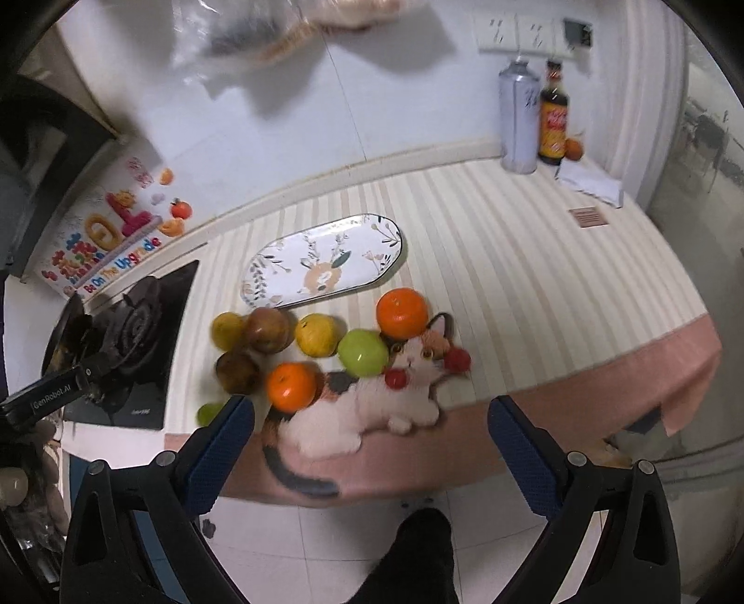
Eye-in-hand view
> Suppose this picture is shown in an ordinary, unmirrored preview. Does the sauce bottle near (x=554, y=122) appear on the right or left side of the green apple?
right
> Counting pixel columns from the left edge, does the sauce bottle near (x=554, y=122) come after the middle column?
yes
